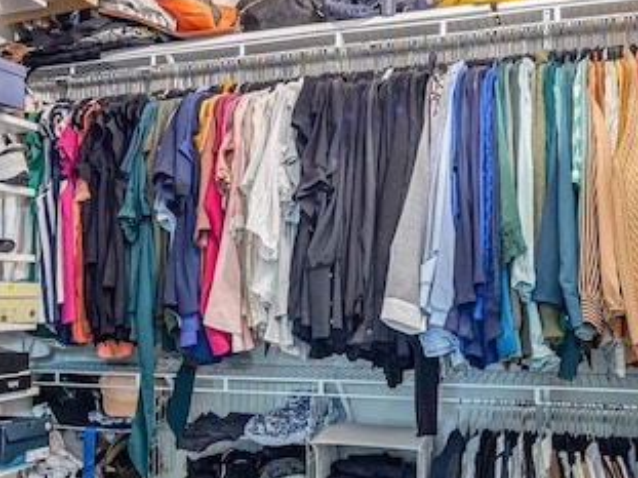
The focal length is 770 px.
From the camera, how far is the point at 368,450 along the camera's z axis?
2.46 meters

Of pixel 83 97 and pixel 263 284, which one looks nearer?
pixel 263 284

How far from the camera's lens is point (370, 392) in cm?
249

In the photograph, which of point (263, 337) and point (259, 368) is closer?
point (263, 337)

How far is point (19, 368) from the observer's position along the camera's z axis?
2.17m

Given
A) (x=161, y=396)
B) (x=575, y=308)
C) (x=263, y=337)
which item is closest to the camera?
(x=575, y=308)

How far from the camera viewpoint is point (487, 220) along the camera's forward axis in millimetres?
1897

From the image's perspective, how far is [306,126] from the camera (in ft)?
7.03

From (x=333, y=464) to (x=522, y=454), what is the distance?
59 centimetres

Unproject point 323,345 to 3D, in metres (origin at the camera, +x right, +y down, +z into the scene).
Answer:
(0.01, 0.30, 2.10)

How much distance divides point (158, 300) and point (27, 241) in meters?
0.51

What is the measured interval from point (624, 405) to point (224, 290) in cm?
124

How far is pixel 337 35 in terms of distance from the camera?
7.88 feet

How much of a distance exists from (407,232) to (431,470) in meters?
0.74

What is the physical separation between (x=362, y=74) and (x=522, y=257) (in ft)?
2.40

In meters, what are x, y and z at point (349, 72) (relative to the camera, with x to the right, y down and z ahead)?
(0.09, -0.50, 2.36)

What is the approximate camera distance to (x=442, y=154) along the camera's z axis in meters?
1.97

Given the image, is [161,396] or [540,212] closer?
[540,212]

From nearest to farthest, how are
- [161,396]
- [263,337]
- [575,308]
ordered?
[575,308] < [263,337] < [161,396]

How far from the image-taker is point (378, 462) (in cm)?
231

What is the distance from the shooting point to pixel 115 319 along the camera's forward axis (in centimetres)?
231

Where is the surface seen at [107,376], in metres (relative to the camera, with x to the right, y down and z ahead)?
(-0.71, 0.47, 2.56)

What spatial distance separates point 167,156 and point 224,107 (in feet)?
0.73
